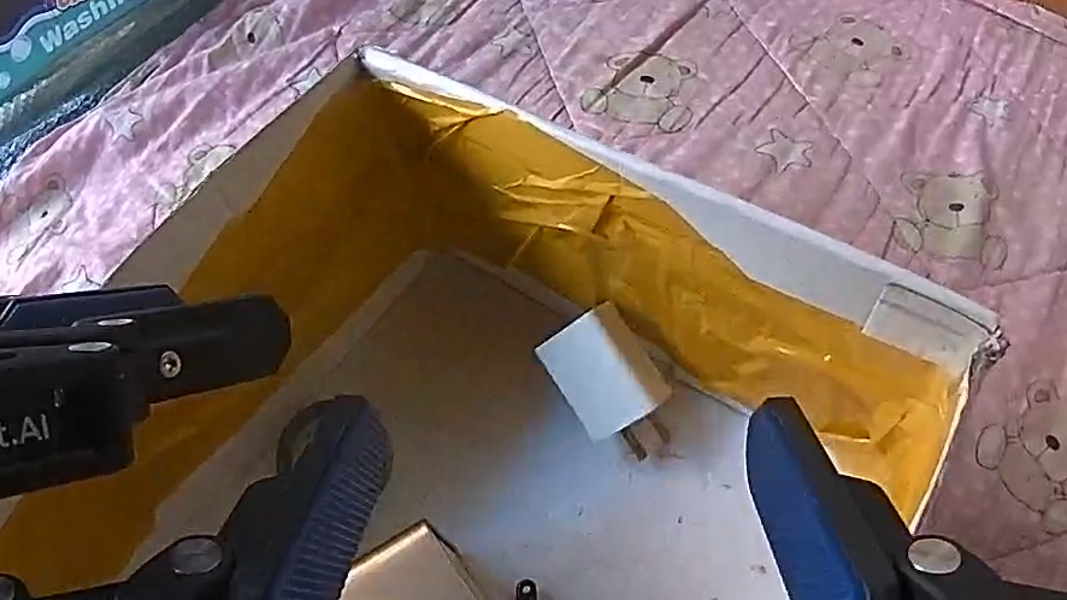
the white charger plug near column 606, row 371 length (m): 0.059
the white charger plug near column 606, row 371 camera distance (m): 0.273
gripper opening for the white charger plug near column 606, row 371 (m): 0.035
